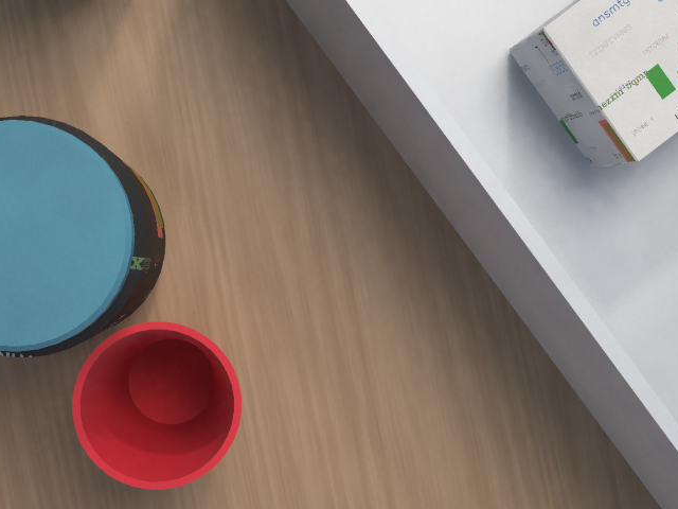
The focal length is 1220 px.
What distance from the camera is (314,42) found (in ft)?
1.92

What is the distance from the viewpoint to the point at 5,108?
57.4 centimetres

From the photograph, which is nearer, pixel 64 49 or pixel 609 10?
pixel 609 10

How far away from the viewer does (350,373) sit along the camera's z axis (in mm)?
586

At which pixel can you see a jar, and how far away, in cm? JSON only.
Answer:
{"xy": [29, 237], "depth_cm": 43.3}

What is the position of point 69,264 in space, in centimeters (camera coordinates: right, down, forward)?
(-9.6, 0.4, 43.4)

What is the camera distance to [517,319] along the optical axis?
59.3cm

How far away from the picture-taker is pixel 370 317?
1.927ft

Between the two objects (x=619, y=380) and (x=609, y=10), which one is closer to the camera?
(x=619, y=380)

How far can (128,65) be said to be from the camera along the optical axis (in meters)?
0.58

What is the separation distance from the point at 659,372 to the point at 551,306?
0.12m

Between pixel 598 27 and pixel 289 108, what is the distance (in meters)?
0.15

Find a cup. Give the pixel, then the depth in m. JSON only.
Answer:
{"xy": [157, 405], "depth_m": 0.575}

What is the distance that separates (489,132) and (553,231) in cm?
5.7

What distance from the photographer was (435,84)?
587 millimetres

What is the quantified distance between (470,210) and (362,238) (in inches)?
3.09

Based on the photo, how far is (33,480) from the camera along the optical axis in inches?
22.62

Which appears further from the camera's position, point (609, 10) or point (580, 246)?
point (580, 246)

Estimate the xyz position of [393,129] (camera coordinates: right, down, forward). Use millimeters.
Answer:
(25, -57, 560)
